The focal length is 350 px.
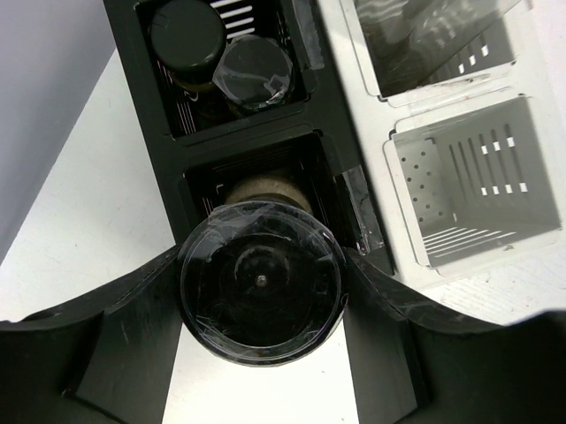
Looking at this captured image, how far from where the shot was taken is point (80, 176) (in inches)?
12.32

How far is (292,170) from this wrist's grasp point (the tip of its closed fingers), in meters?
0.093

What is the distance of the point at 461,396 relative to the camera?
55 mm

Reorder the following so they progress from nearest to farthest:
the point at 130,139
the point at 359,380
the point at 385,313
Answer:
the point at 385,313 → the point at 359,380 → the point at 130,139

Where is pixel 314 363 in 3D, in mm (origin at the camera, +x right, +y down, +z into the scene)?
(35, 135, 314)

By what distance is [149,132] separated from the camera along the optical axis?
0.182 meters

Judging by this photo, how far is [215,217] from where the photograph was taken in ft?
0.410

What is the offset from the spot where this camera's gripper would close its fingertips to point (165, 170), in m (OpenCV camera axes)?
(-0.052, -0.040, 0.032)

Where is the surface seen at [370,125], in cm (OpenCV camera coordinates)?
(4.9, -4.7, 18.1)

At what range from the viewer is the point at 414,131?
18.6cm

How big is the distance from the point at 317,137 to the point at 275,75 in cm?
3.9

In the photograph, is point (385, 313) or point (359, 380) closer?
point (385, 313)

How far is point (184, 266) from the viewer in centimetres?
12.4

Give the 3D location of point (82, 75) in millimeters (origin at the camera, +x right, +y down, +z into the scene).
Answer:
(-180, -130, 320)

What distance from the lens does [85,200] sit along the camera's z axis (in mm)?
313

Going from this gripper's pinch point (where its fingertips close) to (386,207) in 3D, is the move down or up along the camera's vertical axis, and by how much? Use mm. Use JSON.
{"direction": "up", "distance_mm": 21}

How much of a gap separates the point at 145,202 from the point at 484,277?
12.41 inches

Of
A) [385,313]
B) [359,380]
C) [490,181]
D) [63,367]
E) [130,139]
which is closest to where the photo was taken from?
[63,367]

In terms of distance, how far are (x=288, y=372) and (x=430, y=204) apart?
19.3 cm

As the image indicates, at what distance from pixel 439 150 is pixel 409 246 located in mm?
140

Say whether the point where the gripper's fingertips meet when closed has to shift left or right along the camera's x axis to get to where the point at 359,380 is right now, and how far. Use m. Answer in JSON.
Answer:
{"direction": "right", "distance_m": 0.031}

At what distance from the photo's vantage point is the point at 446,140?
269 mm

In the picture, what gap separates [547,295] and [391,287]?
1.020 feet

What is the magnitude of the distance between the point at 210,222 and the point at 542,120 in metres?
0.182

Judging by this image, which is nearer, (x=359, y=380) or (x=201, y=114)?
(x=359, y=380)

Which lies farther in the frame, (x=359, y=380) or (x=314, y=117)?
(x=314, y=117)

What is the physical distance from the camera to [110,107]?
312 mm
